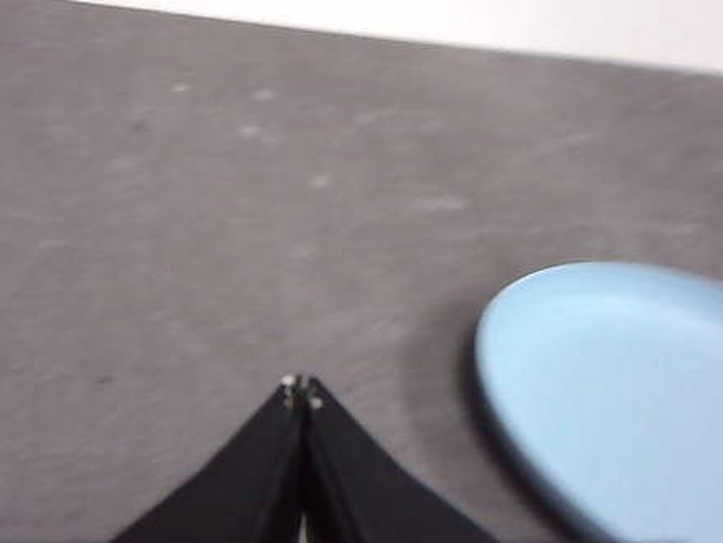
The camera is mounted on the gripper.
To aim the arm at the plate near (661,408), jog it 15.7 cm right and 10.7 cm down.
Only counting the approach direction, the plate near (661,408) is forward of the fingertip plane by 16.9 cm.
